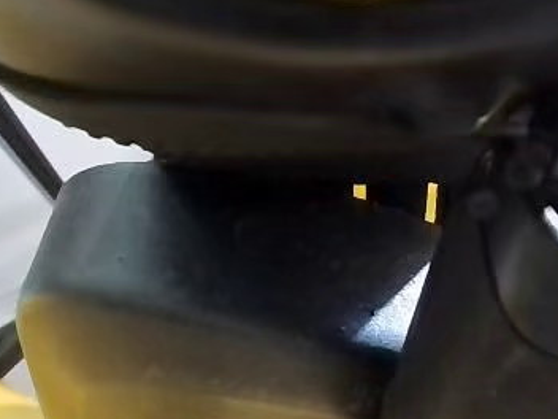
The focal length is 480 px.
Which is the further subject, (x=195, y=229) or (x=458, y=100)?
(x=195, y=229)

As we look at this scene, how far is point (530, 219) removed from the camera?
2.23 inches

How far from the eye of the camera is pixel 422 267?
0.091m

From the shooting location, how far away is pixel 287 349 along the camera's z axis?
0.081 meters

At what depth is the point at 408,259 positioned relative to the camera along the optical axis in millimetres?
91

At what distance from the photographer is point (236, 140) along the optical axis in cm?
6.6

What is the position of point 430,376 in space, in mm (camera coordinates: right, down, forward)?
(23, 26, 68)

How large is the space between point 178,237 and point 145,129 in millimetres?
27

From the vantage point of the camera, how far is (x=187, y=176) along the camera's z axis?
0.096 meters

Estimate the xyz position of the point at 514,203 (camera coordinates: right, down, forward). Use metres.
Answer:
(0.030, -0.001, 0.058)

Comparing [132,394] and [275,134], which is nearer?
[275,134]

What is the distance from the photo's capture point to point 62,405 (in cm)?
9.8

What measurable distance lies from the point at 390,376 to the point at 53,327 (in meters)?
0.059

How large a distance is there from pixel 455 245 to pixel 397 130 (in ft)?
0.062

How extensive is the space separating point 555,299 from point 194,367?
6.1 centimetres

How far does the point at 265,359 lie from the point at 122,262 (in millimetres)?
30

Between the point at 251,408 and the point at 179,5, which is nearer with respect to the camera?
the point at 179,5

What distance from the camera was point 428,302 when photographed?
0.070 meters

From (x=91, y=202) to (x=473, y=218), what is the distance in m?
0.069

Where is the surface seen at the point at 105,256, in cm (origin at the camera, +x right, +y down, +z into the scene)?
(-2.9, 0.8, 8.9)

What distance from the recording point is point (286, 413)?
8.5 cm
